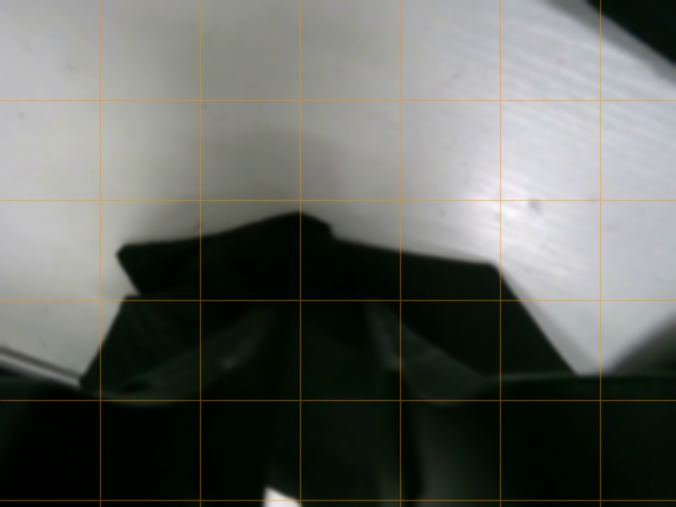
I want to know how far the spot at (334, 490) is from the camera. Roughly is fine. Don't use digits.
nineteen centimetres
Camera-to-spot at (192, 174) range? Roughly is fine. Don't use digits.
fifteen centimetres
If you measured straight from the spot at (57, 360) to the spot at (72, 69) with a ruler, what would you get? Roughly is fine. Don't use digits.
fifteen centimetres
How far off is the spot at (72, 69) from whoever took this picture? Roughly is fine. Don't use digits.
fourteen centimetres
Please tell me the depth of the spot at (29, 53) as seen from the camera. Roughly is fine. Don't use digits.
fourteen centimetres
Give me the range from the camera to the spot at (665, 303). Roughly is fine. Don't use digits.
fourteen centimetres
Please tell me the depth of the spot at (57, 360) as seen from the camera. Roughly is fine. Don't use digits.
twenty-two centimetres
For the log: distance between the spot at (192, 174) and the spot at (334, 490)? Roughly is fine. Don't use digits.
fourteen centimetres
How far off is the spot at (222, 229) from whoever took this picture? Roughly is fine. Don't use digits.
sixteen centimetres
